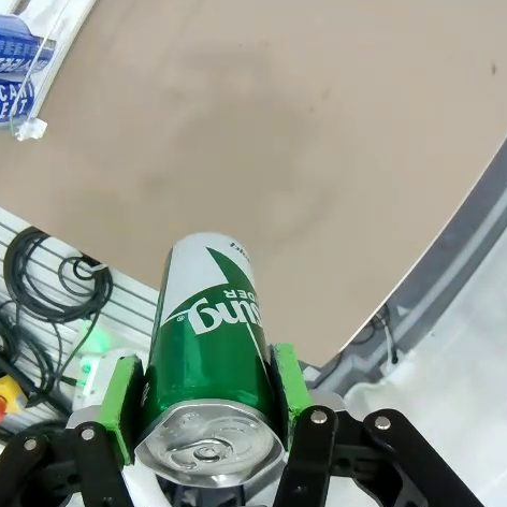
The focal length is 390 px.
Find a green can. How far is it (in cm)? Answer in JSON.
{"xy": [209, 436], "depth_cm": 11.4}
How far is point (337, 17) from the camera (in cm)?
33.2
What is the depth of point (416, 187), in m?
0.42
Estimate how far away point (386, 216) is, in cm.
43.6
